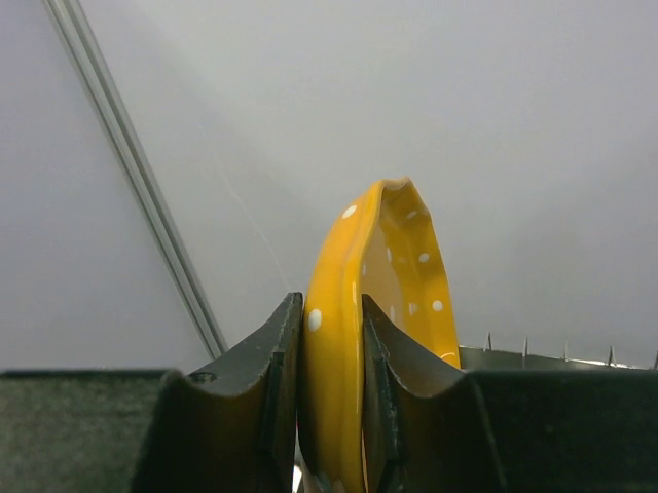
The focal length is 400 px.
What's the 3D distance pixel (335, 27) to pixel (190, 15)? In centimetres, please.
18.7

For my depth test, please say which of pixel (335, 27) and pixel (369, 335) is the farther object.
pixel (335, 27)

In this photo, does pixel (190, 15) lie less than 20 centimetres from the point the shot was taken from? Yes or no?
No

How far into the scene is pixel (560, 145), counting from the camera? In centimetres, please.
35.1

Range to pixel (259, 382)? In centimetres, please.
6.8

